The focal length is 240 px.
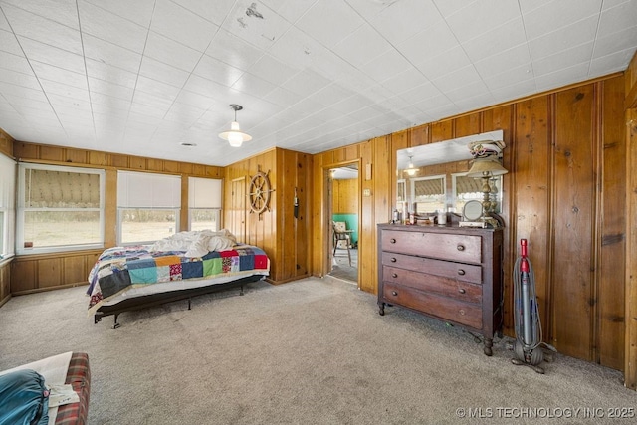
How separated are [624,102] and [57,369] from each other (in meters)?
4.37

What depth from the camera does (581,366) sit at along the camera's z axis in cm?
209

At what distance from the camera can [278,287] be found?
4.32 m

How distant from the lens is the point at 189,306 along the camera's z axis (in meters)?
3.32

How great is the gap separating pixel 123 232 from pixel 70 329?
284cm

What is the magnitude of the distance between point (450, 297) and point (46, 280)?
6209 millimetres

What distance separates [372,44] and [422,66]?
1.76 feet

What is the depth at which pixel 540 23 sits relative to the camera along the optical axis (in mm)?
1560

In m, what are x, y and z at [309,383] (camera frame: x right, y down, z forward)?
(-0.07, 1.30, 1.86)

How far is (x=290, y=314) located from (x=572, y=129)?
11.6 feet

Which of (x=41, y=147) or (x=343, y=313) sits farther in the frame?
(x=41, y=147)

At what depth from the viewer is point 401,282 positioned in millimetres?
2869

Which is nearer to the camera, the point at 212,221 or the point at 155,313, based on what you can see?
the point at 155,313

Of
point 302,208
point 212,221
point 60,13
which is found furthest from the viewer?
point 212,221

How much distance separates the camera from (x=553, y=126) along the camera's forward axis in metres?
2.37

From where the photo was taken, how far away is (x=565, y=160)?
2305mm

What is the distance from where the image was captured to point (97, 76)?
2.16 m

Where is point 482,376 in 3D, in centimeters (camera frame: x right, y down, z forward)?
(131, 131, 195)

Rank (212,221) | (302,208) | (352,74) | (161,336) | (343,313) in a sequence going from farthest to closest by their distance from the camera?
(212,221)
(302,208)
(343,313)
(161,336)
(352,74)

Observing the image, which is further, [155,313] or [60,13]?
[155,313]

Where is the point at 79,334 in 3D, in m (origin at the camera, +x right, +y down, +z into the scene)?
(-2.57, 1.31, 2.62)

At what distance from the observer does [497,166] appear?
2480 mm

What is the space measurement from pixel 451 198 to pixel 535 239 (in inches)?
35.1
